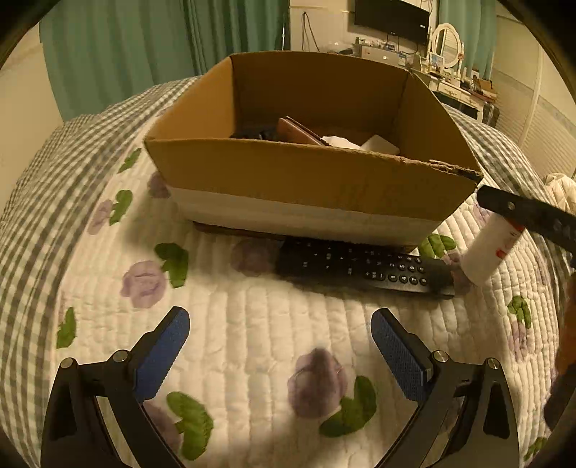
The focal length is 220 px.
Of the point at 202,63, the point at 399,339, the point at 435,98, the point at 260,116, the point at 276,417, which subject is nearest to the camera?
the point at 399,339

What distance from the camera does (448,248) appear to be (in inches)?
6.63

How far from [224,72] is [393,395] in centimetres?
32.9

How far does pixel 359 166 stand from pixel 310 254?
0.08 metres

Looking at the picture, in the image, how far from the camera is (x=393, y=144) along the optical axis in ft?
0.76

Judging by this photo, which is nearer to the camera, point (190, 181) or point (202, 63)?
point (190, 181)

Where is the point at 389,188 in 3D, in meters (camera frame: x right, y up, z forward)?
(0.061, 0.032, 0.110)

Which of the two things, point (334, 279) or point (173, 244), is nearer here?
point (334, 279)

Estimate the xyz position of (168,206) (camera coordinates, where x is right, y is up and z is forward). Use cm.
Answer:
(-10.7, 3.9, 19.2)

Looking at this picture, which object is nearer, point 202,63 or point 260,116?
point 260,116

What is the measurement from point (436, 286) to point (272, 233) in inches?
5.44

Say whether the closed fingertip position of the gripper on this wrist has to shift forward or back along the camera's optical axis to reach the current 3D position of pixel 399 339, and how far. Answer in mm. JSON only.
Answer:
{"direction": "back", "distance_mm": 53}

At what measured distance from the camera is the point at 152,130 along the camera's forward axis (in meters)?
0.11

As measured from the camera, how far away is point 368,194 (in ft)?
0.38

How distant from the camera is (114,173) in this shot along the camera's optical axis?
0.712 ft

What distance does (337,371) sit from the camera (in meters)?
0.12

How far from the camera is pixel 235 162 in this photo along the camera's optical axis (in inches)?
4.34

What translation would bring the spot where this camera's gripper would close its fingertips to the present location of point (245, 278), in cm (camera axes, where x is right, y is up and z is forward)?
(-2.5, 1.1, 3.3)

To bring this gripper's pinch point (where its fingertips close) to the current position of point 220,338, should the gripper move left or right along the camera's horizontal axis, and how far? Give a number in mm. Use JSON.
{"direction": "left", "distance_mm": 39}

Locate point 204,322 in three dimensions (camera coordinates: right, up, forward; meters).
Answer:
(-0.052, -0.052, 0.141)

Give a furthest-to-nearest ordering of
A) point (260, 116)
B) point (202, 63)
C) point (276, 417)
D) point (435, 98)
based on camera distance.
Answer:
point (202, 63), point (260, 116), point (435, 98), point (276, 417)

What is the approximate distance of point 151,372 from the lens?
0.06m

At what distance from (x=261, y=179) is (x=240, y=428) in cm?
15.2

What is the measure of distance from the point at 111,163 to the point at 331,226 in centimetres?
28.7

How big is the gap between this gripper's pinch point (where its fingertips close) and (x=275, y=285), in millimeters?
31

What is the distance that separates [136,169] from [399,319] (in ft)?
1.04

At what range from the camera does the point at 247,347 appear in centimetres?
13.4
